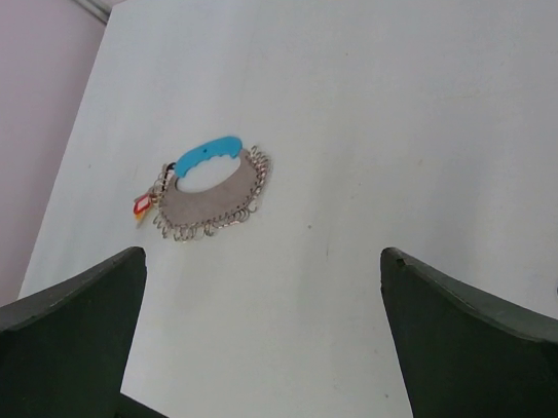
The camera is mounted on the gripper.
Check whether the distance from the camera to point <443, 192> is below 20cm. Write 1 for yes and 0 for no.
0

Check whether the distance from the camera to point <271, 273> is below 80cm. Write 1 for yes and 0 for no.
1

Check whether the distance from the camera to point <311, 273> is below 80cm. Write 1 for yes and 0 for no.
1

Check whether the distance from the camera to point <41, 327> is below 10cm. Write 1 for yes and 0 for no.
1

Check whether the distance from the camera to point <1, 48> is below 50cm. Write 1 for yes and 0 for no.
0

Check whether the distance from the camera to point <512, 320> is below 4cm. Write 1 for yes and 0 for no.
0

